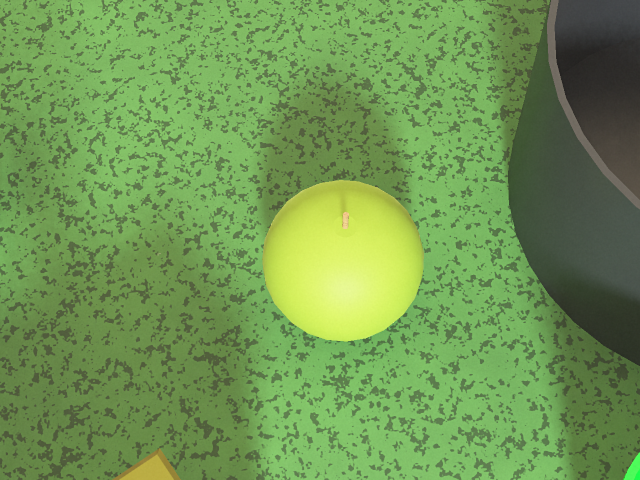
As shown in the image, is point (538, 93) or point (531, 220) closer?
point (538, 93)

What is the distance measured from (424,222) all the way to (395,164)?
3.4 centimetres

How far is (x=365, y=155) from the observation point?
1.798 feet

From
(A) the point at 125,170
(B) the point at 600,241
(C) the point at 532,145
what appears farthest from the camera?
(A) the point at 125,170

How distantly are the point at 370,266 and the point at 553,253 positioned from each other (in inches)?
3.47

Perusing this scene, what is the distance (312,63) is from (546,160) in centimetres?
15.9

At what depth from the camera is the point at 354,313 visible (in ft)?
1.509

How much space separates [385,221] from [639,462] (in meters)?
0.143

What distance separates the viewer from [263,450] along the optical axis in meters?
0.482

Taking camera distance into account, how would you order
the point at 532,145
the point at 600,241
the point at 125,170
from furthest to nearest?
the point at 125,170 → the point at 532,145 → the point at 600,241

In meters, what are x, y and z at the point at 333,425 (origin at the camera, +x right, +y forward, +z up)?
(0.006, 0.487, -0.080)

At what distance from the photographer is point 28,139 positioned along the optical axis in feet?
1.805

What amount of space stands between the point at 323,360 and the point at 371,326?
42 mm

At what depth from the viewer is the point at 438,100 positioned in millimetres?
563

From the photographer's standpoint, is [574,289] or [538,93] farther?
[574,289]

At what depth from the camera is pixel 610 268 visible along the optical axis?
0.451 metres

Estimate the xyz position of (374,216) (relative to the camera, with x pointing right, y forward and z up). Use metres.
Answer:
(0.022, 0.462, 0.010)

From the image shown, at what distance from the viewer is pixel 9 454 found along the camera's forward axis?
1.575 ft

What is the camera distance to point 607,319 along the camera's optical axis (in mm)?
484

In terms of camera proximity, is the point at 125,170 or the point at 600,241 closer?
the point at 600,241

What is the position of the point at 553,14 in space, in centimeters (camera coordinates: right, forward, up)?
(9.2, 44.4, 8.9)

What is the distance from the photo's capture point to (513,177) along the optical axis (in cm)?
52.3

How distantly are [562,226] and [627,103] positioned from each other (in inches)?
4.79
